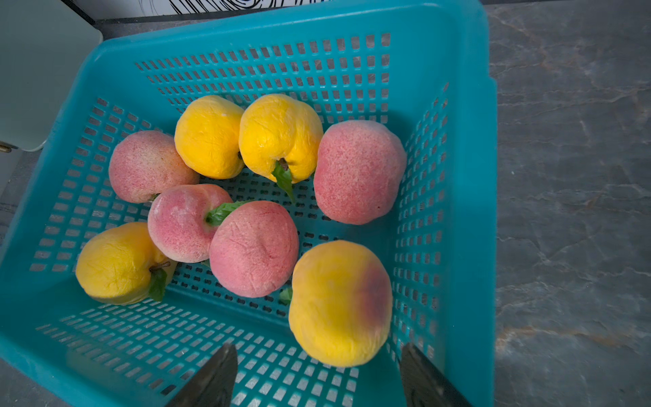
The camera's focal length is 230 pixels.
Q: Which side edge, right or left, could the pink peach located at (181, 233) reach with the shorter sideways trip?
A: left
Q: To blur out the pink peach for privacy, which half of the image can stay sharp, right or left?
A: right
